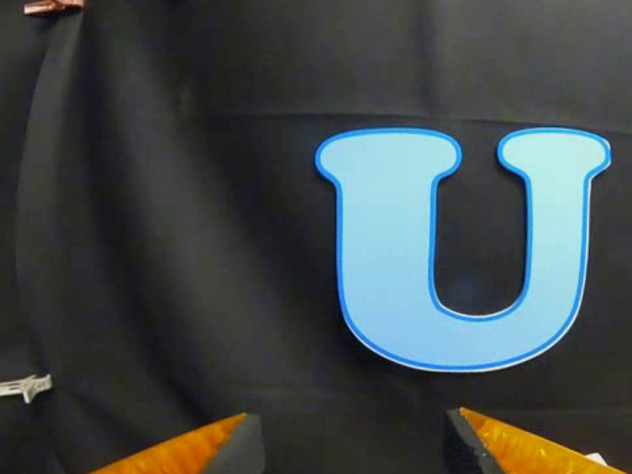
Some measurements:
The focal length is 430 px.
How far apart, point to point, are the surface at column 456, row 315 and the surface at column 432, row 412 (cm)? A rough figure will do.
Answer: Approximately 14 cm
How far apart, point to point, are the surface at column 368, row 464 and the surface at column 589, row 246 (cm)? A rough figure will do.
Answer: Approximately 41 cm
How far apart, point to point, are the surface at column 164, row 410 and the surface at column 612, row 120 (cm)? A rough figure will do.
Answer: Approximately 75 cm
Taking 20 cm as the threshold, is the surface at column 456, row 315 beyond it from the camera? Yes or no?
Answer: Yes
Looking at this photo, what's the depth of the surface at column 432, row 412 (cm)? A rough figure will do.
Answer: Approximately 45 cm
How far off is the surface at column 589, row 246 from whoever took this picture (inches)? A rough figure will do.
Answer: Approximately 16 in
